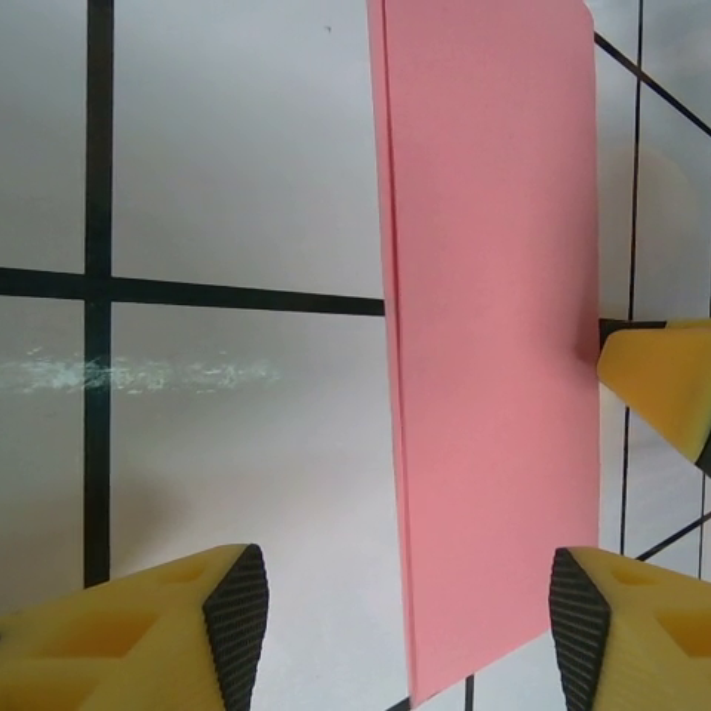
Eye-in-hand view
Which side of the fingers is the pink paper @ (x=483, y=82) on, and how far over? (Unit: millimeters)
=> 20 mm right
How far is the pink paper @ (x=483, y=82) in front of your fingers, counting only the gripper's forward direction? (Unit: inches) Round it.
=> 4 in
